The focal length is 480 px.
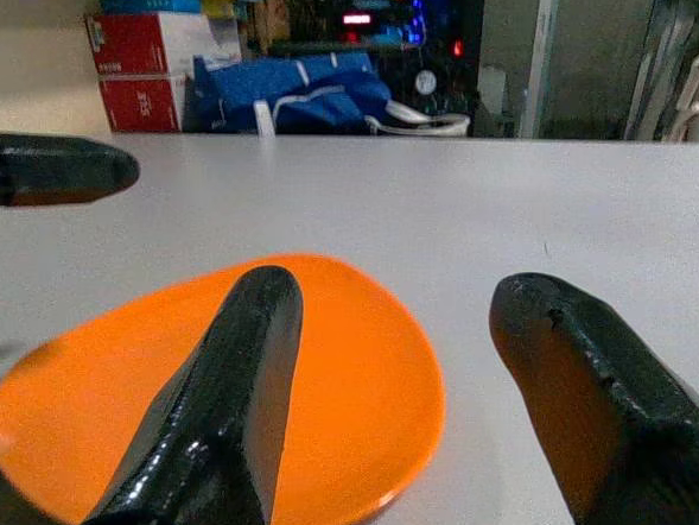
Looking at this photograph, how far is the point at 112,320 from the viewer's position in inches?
12.09

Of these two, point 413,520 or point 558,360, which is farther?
point 413,520

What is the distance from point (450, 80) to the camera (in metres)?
1.07

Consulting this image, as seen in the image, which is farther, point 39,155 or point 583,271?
point 583,271

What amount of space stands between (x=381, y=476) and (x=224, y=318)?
141mm

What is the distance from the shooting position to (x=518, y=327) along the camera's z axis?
0.09m

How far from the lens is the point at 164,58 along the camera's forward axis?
89.1 cm

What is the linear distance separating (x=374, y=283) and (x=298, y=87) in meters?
0.63

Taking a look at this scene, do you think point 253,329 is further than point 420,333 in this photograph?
No

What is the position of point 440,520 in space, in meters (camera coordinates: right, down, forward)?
(0.034, 0.097, 0.180)

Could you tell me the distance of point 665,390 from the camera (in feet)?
0.21

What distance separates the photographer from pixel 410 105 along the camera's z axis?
1053 mm

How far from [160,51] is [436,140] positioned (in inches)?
21.12

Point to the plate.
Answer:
(358, 393)

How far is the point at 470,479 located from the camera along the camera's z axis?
0.19m

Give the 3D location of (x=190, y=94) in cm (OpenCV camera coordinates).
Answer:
(-31.7, -33.5, 95.7)

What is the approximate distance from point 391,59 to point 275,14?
37.6 cm

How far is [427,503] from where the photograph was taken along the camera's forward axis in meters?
0.19
